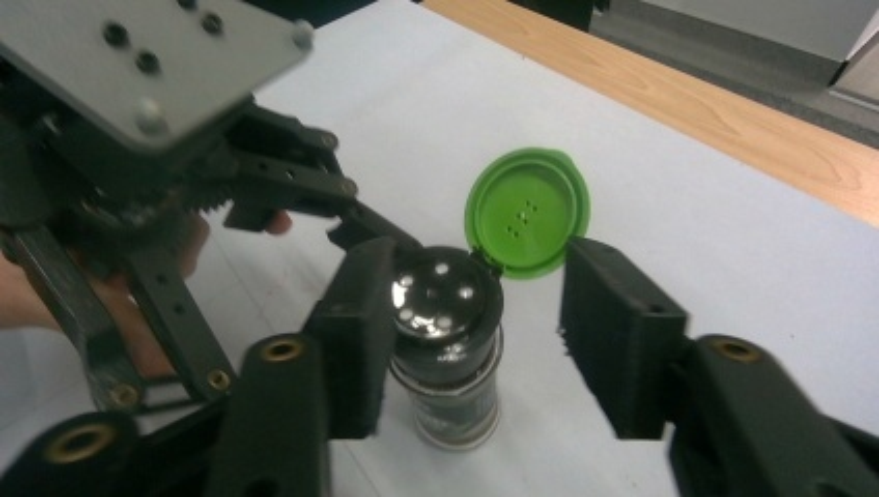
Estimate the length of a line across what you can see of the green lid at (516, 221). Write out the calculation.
Real size ≈ 3.8 cm
Endpoints: (484, 255), (573, 165)
Apparent size = √((573 - 484)² + (255 - 165)²) = 127 px
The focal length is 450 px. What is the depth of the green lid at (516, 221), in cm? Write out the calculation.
Distance from the camera = focal length × real size / apparent size = 450 × 3.8 / 127 = 13.5 cm
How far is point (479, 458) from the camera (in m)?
0.204
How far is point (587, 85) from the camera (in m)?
0.396
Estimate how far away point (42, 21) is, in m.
0.080
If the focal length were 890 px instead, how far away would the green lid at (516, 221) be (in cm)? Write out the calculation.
Distance from the camera = focal length × real size / apparent size = 890 × 3.8 / 127 = 26.6 cm
